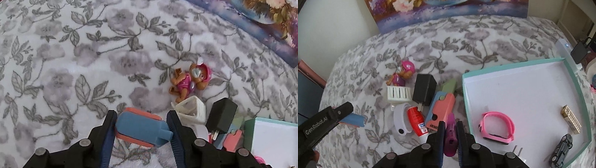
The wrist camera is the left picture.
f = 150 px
1. Along its longest axis, how long is the orange-and-blue toy knife at (141, 129)?
3.8cm
